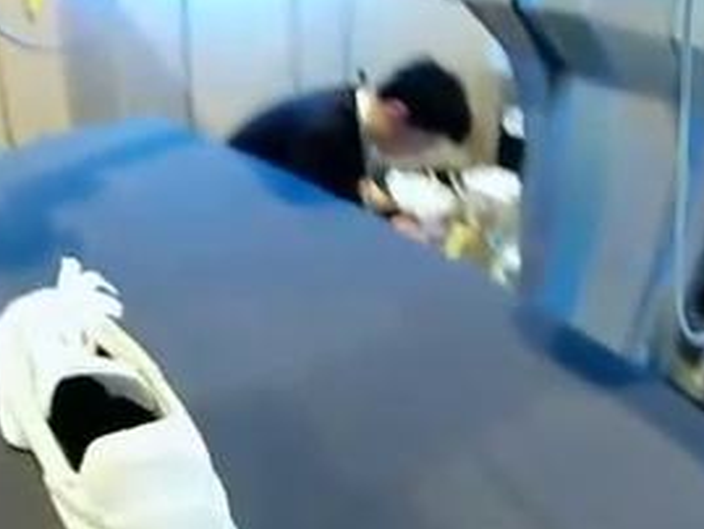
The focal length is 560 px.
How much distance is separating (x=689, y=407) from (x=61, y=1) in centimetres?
232.1

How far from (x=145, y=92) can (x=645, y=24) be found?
2085 mm

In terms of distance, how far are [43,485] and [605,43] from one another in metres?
0.70

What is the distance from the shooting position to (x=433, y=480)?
1.054 feet

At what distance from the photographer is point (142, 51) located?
2073mm

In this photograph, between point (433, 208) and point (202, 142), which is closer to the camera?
point (202, 142)

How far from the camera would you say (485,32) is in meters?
2.94

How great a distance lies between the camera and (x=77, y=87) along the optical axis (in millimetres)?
2011

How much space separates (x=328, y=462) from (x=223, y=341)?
153 millimetres

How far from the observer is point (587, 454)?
0.35m

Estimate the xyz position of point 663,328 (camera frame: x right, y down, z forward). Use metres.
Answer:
(0.509, 0.086, 0.797)

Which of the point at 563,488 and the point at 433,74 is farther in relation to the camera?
the point at 433,74

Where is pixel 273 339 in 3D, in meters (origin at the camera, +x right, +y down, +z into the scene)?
(-0.064, 0.060, 0.445)

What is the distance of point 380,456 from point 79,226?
0.49 metres

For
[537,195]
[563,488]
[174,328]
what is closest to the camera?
[563,488]

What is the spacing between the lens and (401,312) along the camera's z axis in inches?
19.40

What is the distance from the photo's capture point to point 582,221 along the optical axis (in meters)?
0.76

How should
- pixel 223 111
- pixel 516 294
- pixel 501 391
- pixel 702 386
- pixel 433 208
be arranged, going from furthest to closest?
pixel 433 208 > pixel 223 111 > pixel 702 386 > pixel 516 294 > pixel 501 391

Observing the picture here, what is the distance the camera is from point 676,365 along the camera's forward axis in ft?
2.87

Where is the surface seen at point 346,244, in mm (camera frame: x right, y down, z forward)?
(-6, -22, 609)

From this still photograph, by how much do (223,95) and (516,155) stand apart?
58.69 inches

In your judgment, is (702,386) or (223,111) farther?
(223,111)

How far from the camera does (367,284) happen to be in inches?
21.17
